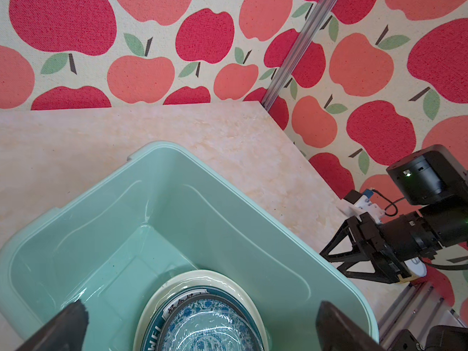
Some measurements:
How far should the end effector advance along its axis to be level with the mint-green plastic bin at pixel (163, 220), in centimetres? Approximately 29.0cm
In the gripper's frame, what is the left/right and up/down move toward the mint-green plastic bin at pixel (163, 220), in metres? Left by 0.067m / down by 0.172m
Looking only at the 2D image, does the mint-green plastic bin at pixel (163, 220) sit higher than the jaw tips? Yes
